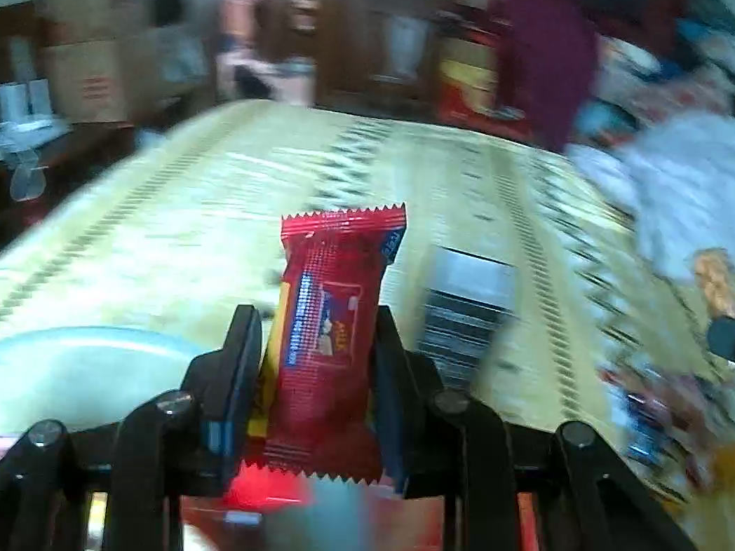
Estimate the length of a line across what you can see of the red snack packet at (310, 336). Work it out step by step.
Physical size ≈ 2.5 cm
Endpoints: (271, 333), (374, 343)
Size in the image = sqrt((374 - 271)^2 + (343 - 333)^2) = 103 px
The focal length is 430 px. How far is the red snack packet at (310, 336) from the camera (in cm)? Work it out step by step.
Depth = focal length * physical size / size in the image = 430 * 2.5 / 103 = 10.4 cm
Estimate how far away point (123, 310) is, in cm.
49.6
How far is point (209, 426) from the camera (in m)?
0.070
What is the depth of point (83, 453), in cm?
6.4
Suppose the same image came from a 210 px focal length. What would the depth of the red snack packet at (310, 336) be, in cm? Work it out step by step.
Depth = focal length * physical size / size in the image = 210 * 2.5 / 103 = 5.1 cm
